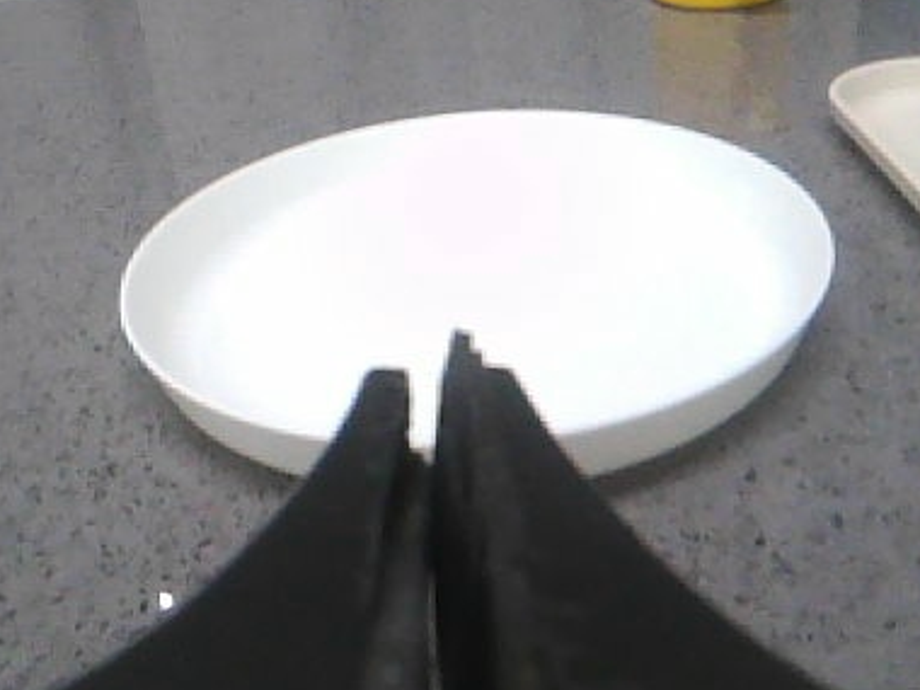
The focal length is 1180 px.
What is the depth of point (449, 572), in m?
0.101
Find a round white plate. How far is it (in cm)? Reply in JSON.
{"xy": [483, 269], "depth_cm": 34.2}
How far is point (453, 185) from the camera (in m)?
0.392
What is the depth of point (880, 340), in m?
0.290
